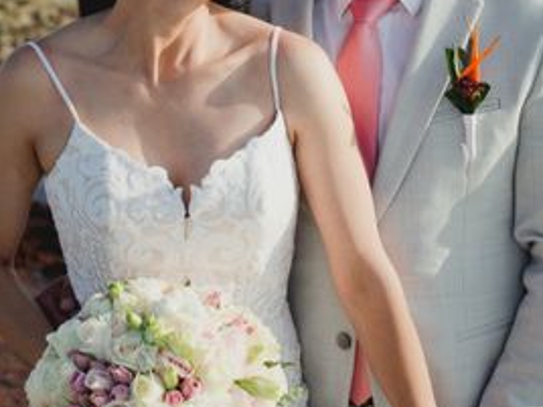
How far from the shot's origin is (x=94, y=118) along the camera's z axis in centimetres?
274

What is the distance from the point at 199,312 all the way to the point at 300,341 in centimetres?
64

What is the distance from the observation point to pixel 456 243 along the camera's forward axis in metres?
2.81

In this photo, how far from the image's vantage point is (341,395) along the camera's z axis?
289 cm

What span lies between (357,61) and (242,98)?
0.34m

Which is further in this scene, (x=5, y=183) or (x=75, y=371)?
(x=5, y=183)

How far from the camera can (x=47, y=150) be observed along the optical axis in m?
2.78

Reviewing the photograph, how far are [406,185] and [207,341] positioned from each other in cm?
69

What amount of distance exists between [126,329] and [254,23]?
0.88 m

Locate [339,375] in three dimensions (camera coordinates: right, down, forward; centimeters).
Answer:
(16, 40, 288)

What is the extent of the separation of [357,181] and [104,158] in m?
0.56

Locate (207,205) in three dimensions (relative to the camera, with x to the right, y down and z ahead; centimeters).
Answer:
(-14, 0, 260)

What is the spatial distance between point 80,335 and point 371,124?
92 cm

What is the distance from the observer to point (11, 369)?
6207mm

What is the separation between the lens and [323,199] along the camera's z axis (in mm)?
2647

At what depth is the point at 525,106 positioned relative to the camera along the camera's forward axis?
108 inches

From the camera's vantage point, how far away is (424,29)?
2760mm

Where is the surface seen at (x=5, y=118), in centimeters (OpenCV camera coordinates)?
(-63, -20, 277)

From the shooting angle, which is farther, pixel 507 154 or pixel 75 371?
pixel 507 154

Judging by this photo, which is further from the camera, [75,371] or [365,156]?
[365,156]

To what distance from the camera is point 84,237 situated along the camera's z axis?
8.89 feet
